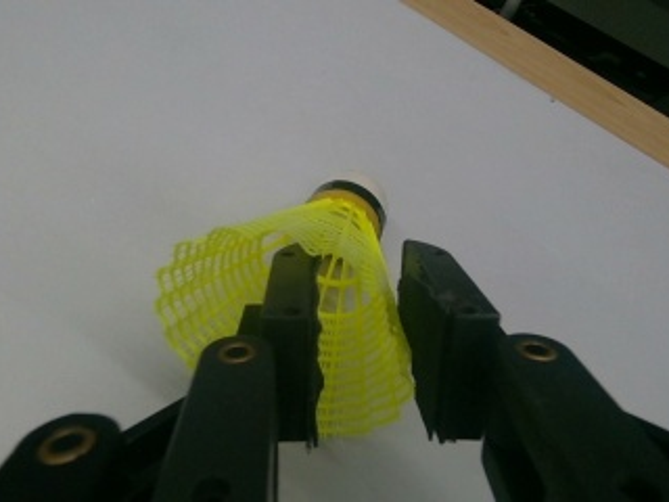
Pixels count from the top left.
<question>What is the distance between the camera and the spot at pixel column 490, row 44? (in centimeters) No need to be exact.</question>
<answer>roughly 30 centimeters</answer>
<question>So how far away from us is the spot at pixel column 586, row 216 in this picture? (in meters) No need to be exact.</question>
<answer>roughly 0.21 meters</answer>
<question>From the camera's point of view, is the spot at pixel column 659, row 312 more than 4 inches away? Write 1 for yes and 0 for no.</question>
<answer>1</answer>
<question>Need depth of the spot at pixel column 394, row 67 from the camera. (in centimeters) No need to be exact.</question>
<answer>roughly 23 centimeters</answer>
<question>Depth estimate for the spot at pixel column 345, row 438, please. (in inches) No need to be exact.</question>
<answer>roughly 5 inches</answer>
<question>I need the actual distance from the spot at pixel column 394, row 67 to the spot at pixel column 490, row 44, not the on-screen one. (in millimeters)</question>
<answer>roughly 110 millimeters</answer>
